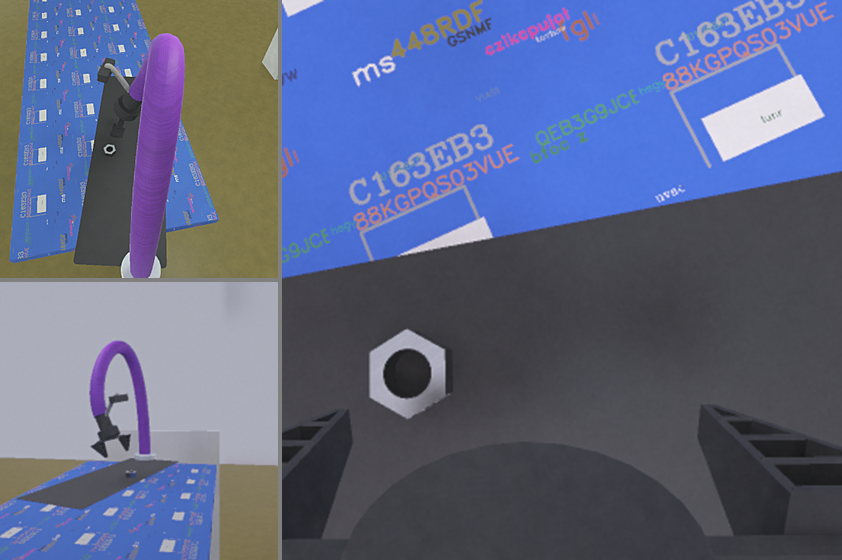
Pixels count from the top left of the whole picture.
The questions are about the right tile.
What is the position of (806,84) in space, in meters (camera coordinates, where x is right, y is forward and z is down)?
(0.110, 0.260, -0.088)

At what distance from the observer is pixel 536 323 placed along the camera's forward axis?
24.4cm

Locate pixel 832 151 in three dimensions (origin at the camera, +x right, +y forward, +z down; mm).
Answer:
(119, 256, -57)

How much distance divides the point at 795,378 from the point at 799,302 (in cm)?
3.2

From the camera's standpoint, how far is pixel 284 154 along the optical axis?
25.3 cm

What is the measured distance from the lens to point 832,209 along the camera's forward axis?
25.2 centimetres

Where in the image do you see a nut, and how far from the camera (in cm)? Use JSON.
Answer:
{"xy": [387, 375], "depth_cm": 22.8}

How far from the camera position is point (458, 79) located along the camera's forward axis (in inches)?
10.20

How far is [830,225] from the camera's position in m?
0.251

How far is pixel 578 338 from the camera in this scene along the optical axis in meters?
0.243

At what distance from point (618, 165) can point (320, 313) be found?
0.153m

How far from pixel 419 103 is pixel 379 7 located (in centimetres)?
5.5

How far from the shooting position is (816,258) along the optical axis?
0.249 meters

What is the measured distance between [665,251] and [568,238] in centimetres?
4.3

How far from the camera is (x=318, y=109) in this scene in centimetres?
25.6
